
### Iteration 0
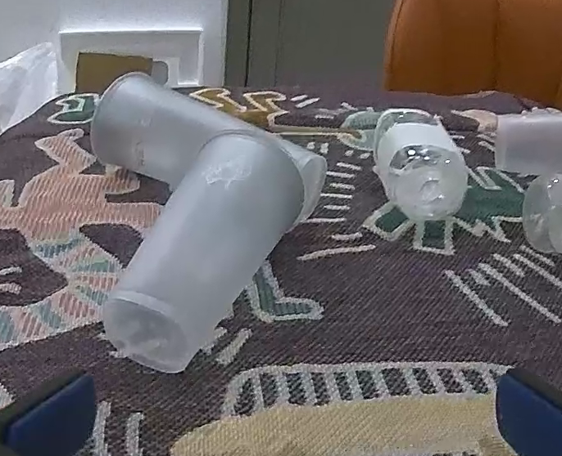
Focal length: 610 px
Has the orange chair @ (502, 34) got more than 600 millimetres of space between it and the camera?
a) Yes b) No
a)
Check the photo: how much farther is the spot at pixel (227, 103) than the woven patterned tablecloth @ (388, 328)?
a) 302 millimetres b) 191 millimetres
a)
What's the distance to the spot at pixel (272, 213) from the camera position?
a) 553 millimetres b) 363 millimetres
b)
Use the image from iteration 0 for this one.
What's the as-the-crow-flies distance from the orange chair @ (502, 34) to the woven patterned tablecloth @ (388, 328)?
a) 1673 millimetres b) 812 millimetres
b)

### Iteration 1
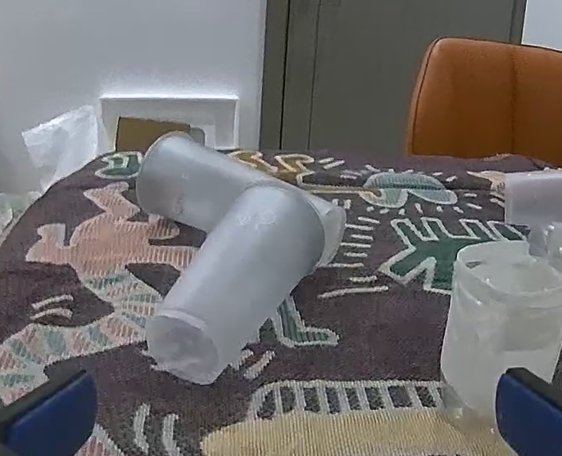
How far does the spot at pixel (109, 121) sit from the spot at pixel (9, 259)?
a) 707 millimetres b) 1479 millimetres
b)
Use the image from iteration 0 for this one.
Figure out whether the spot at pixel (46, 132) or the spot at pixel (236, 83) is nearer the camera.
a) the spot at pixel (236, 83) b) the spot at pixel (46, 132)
b)
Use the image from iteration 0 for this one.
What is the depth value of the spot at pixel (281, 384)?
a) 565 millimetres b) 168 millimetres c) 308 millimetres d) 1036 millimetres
c)
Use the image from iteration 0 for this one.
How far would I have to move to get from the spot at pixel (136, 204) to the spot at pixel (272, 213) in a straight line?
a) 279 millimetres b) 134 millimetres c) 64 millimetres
b)
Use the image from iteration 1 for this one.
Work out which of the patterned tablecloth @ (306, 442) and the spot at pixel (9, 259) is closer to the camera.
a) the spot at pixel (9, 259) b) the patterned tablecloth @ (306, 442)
b)
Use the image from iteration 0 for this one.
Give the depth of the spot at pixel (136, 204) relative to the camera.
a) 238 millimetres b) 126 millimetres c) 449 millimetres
c)
